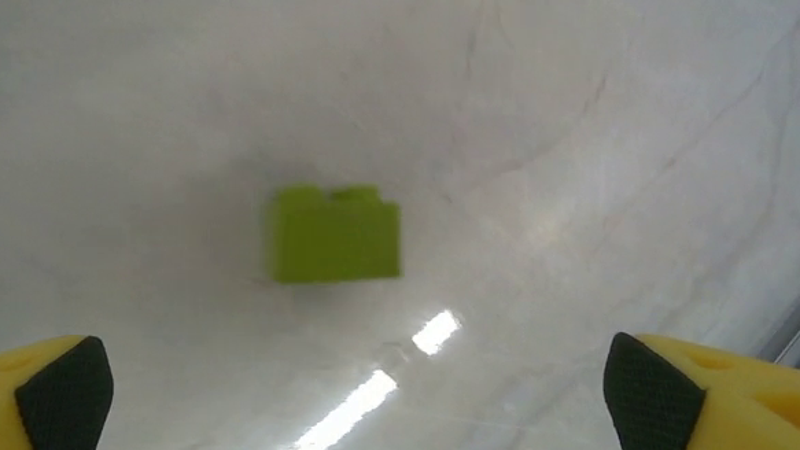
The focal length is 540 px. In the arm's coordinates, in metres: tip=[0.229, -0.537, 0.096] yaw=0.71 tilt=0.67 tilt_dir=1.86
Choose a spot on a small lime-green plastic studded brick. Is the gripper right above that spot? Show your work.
Small lime-green plastic studded brick: pixel (331, 233)
Spot straight below the gripper: (284, 315)
Offset right in the picture: about 0.006 m
Offset up in the picture: about 0.022 m
Picture right, in the arm's axes = (cos(yaw), sin(yaw)) = (cos(0.71), sin(0.71)) = (0.758, 0.652)
Picture up, in the arm's axes = (-sin(yaw), cos(yaw)) = (-0.652, 0.758)
Move = offset right * picture right + offset up * picture up = 0.006 * (0.758, 0.652) + 0.022 * (-0.652, 0.758) = (-0.010, 0.021) m
New position = tip + move = (0.229, -0.537) + (-0.010, 0.021) = (0.219, -0.516) m
Distance to move = sqrt((-0.010)^2 + 0.021^2) = 0.023 m
Lined up (within 0.02 m)? 0.023 >= 0.02, so no
